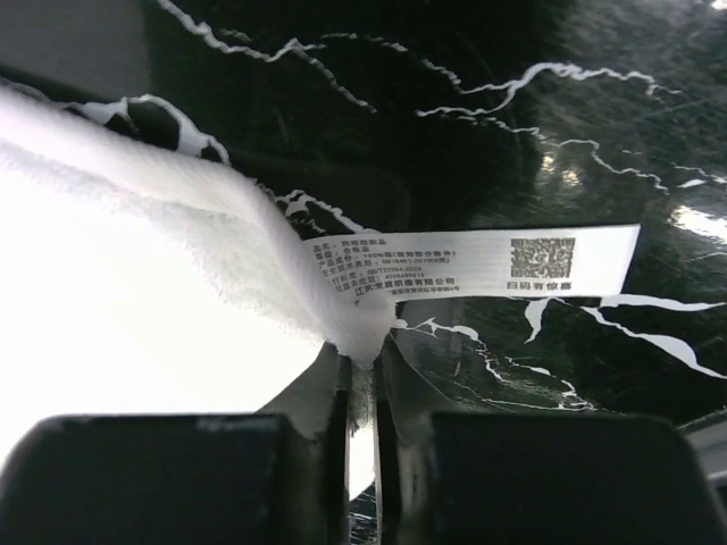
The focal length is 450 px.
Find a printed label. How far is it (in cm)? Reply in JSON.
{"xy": [582, 261], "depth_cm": 11.2}
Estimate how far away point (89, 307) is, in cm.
16.1
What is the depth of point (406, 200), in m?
0.108
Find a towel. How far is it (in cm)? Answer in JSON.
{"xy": [163, 292], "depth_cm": 14.8}
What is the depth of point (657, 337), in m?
0.128
